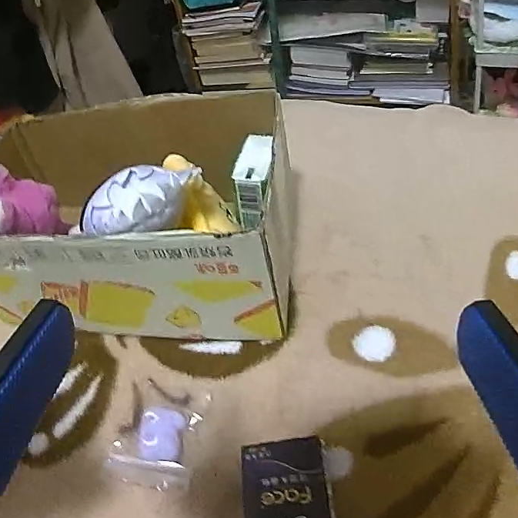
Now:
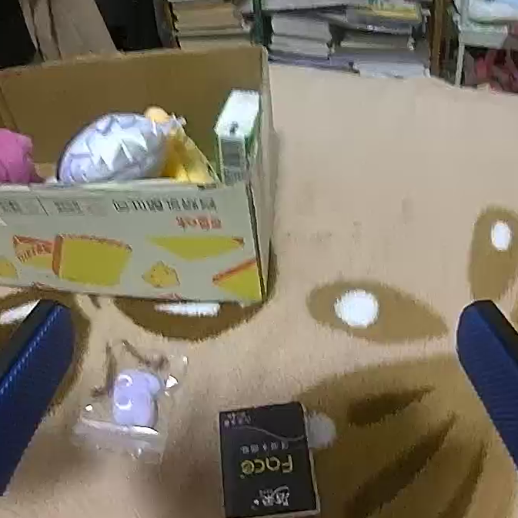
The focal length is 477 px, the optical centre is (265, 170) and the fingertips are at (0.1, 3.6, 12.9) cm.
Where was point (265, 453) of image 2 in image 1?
[284, 485]
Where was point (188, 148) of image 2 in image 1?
[206, 194]
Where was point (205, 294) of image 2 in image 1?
[227, 333]
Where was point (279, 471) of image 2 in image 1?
[298, 501]
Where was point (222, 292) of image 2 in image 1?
[244, 332]
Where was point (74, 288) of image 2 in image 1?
[101, 329]
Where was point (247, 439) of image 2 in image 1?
[267, 472]
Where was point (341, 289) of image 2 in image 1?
[359, 326]
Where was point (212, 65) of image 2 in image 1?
[228, 111]
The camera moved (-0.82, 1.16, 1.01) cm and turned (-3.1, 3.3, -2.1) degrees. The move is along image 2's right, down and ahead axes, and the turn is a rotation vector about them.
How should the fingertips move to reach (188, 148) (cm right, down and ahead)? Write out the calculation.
In image 1: (206, 194)
Lens distortion: small
Corrected for the turn = (206, 194) rotated by (3.1, -3.3, 2.1) degrees = (178, 166)
Shift in y = 166 − 148 = 18 px
Pixels from centre = 166 − 170 = -4 px
Depth = (focal length × move down − pixels from centre × move ahead) / shift = (477 × 1.16 − (-4) × 1.01) / 18 = (553.32 − (-4.04)) / 18 = 557.36 / 18 = 31.0 cm
Right of the camera = (x − centre x) × depth / focal length = (188 − 265) × 31.0 / 477 = -5.0 cm
Down from the camera = (y − centre y) × depth / focal length = (148 − 170) × 31.0 / 477 = -1.4 cm
Offset = (right, down, depth) − fingertips = (-5.0, -1.4, 31.0) − (0.1, 3.6, 12.9) = (-5.1, -5.0, 18.1) cm
Is that point where the fingertips would close? no
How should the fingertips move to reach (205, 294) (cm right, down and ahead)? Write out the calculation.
In image 1: (227, 333)
Lens distortion: too large to triangulate
Depth by eye ≈ 30.4 cm
Right of the camera ≈ -3.9 cm
Down from the camera ≈ 8.1 cm
Offset = (right, down, depth) − fingertips = (-3.9, 8.1, 30.4) − (0.1, 3.6, 12.9) = (-4.0, 4.5, 17.5) cm
Is that point where the fingertips would close? no
